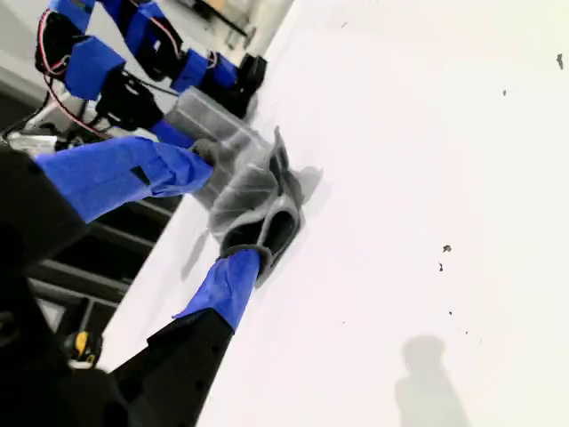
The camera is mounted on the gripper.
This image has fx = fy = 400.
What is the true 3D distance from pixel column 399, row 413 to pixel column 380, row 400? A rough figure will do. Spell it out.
twelve millimetres
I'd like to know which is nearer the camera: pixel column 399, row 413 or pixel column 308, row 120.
pixel column 399, row 413
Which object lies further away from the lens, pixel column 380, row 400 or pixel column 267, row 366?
pixel column 267, row 366
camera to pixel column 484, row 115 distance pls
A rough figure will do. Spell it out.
one hundred eighty-five millimetres
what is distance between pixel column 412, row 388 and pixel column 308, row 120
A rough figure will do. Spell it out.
two hundred fifty-six millimetres
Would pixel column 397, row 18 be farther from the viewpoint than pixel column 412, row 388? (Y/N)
Y
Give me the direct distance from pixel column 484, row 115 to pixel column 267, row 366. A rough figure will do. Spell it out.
one hundred ninety millimetres
